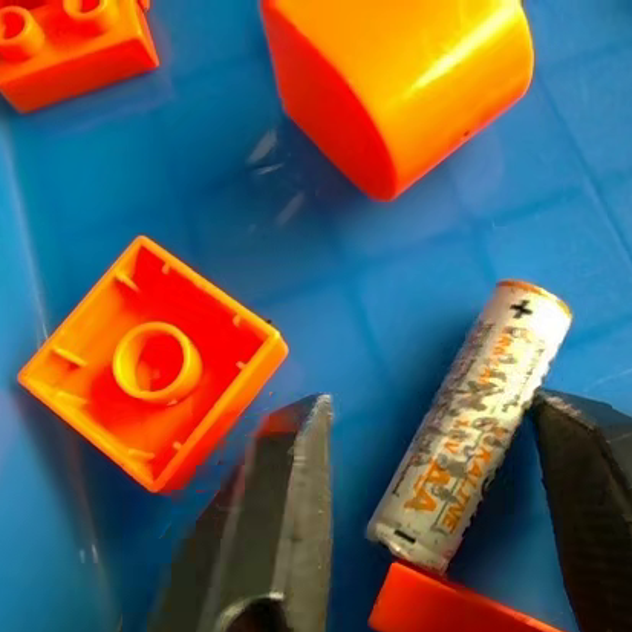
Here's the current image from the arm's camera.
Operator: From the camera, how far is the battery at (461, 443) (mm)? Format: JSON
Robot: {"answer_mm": 93}
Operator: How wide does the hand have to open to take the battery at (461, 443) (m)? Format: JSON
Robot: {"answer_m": 0.013}
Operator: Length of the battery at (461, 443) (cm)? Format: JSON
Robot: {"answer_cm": 4.8}
